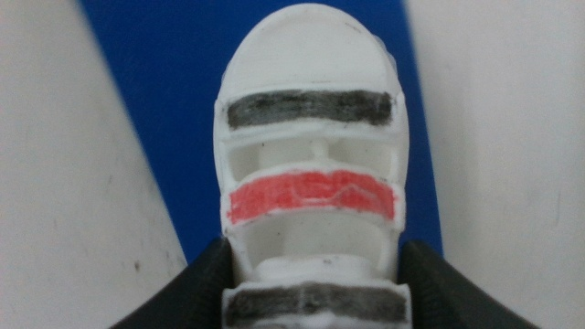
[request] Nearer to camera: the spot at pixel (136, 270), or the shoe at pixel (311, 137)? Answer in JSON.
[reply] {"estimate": "shoe at pixel (311, 137)"}
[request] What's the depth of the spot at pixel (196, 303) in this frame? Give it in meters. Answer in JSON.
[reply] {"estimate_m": 0.083}
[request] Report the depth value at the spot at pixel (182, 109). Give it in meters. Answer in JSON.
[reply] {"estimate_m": 0.137}
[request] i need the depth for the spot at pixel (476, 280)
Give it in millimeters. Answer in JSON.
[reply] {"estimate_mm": 183}
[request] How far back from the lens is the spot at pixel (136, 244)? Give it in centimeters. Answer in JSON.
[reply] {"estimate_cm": 14.8}
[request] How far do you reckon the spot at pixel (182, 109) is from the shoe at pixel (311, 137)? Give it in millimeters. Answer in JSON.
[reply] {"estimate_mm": 60}
